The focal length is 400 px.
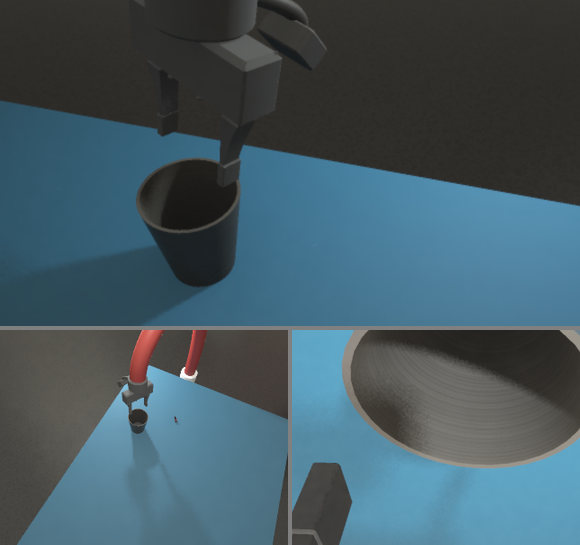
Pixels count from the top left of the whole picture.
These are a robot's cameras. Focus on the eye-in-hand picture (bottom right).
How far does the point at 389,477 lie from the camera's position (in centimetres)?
40.4

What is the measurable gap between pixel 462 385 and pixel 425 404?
0.023 metres

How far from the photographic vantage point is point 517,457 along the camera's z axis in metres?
0.172

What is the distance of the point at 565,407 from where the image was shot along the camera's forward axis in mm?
159

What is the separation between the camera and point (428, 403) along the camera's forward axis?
187 mm

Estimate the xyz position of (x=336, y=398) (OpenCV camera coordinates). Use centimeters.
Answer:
(-7.5, -3.0, 31.5)

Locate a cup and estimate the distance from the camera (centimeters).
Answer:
(475, 372), 20.1 centimeters

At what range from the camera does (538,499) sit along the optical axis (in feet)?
1.299

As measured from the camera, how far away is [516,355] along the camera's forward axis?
0.653ft

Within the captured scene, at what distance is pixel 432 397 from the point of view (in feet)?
0.621

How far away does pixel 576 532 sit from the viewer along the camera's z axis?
44.4 cm

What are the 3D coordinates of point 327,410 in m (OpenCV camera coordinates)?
(-0.085, -0.021, 0.330)
